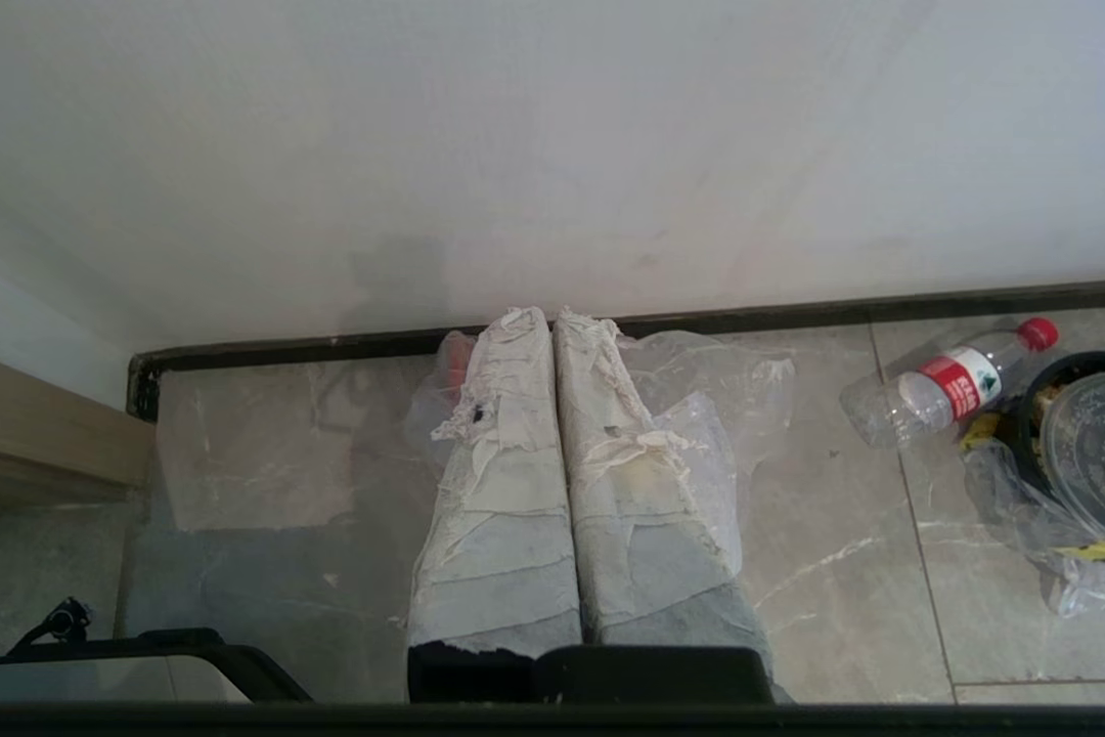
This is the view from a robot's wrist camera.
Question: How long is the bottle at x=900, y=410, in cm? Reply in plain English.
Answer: The actual length of the bottle at x=900, y=410 is close to 21.8 cm.

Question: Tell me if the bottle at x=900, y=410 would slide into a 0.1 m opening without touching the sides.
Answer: yes

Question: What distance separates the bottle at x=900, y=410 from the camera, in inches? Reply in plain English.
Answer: The bottle at x=900, y=410 has a depth from the camera of 26.1 in.

